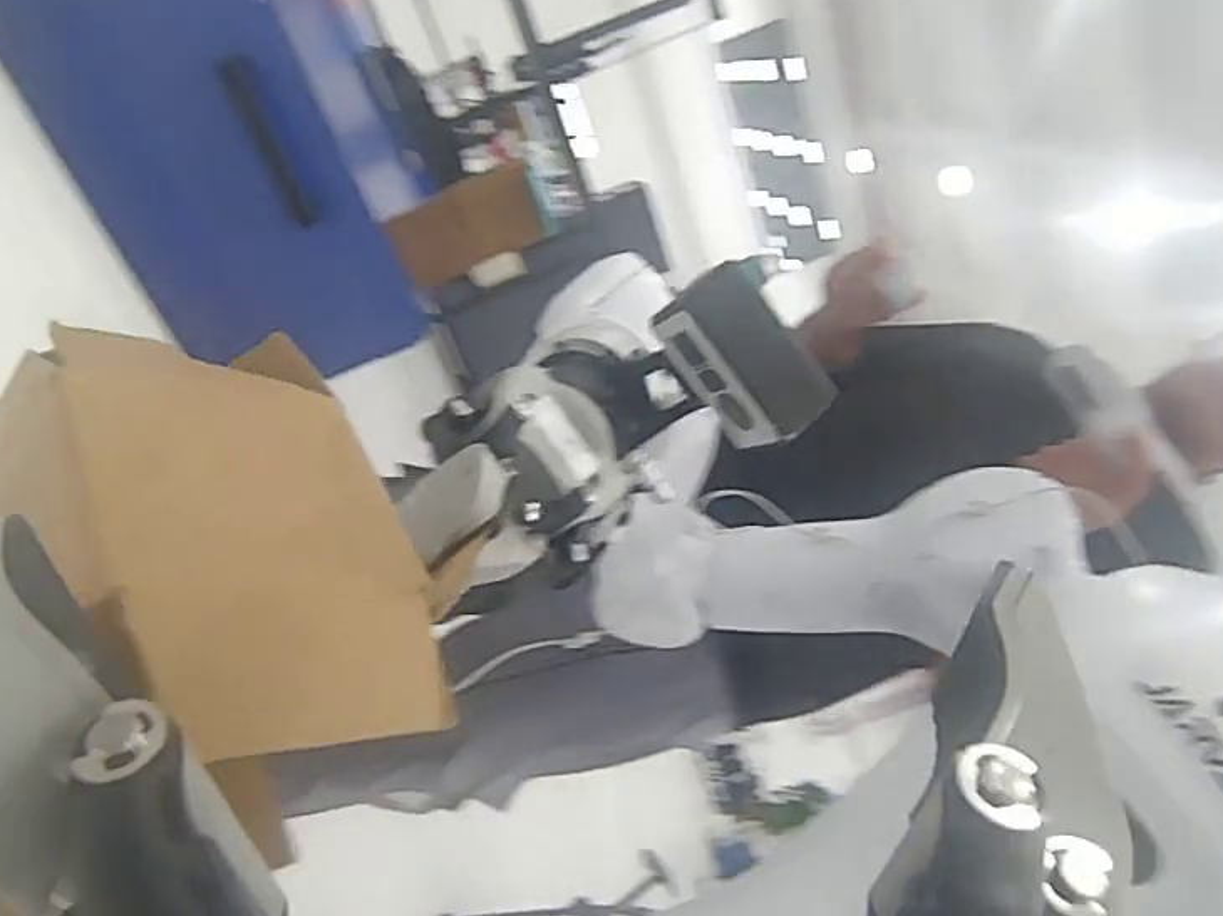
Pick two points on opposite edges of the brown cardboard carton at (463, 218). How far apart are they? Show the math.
True span ≈ 8.3 cm
Edges: (449, 186), (482, 260)
Span in the image = √((482 − 449)² + (260 − 186)²) = 81 px
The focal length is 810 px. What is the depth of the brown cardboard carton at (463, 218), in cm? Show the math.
Depth = focal length × true span ÷ span in the image = 810 × 8.3 ÷ 81 = 83.0 cm
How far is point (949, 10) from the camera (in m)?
5.513
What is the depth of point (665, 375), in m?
0.375
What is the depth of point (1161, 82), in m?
4.195
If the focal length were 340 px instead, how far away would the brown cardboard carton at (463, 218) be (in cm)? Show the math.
Depth = focal length × true span ÷ span in the image = 340 × 8.3 ÷ 81 = 34.8 cm
